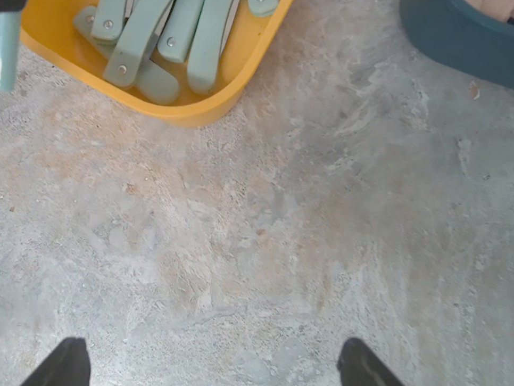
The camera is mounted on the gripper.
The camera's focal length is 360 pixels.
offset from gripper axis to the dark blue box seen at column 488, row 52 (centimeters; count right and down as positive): [15.9, -4.1]
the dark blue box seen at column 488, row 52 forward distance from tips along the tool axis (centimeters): 14.7
